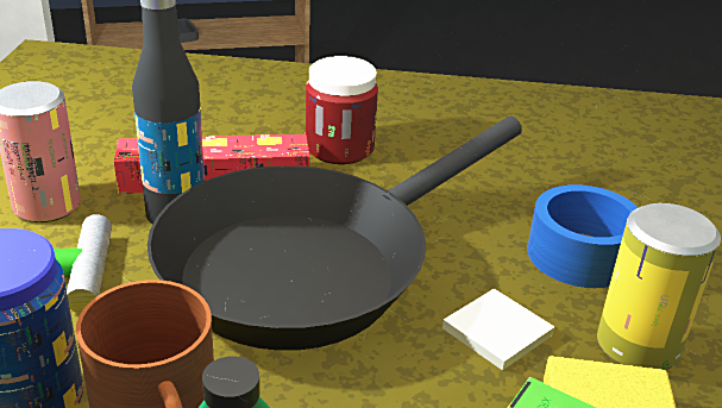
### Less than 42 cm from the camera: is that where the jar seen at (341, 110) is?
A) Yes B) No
B) No

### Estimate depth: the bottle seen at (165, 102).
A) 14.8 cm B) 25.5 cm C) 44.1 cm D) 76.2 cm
D) 76.2 cm

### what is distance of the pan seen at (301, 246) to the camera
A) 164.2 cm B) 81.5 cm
B) 81.5 cm

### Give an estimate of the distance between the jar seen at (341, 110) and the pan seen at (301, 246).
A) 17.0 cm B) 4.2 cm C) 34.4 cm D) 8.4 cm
A) 17.0 cm

